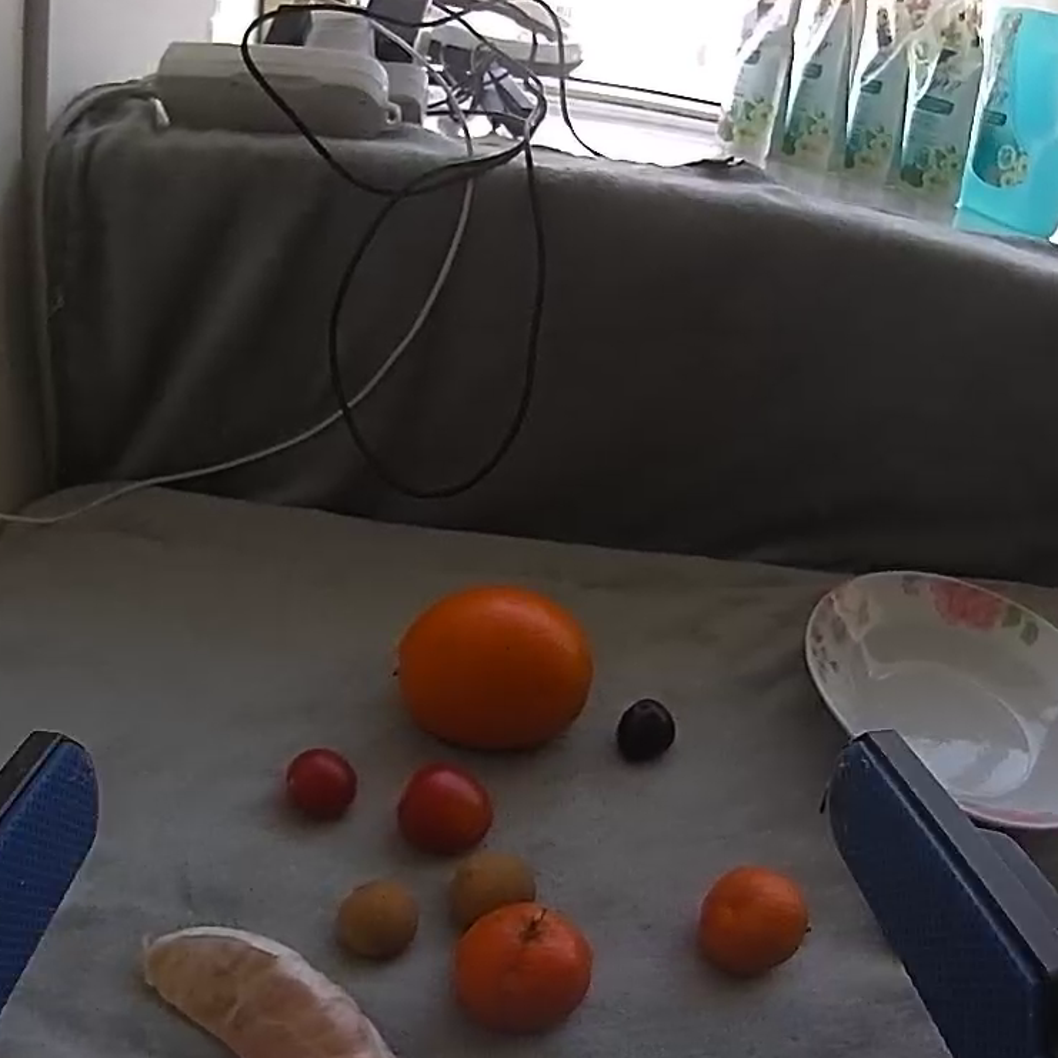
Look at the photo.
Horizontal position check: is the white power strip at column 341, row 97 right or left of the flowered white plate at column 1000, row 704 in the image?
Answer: left
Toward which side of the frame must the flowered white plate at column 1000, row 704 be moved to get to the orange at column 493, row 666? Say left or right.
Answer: left
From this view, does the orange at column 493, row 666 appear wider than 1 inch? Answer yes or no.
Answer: yes
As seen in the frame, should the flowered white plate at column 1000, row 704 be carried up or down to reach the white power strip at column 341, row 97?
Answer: up
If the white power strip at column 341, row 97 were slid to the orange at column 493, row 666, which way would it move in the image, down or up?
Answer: down
